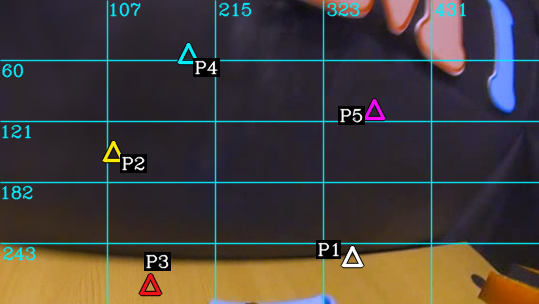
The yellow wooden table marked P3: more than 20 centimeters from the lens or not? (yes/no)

yes

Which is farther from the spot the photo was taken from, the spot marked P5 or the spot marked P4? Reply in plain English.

Out of the spot marked P5 and the spot marked P4, the one further from the camera is the spot marked P5.

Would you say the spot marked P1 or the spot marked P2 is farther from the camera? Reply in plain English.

Ranking the spot marked P1 and the spot marked P2 by depth, the farther comes out as the spot marked P1.

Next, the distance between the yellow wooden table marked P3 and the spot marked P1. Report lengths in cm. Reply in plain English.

The straight-line distance between the yellow wooden table marked P3 and the spot marked P1 is 30.1 centimeters.

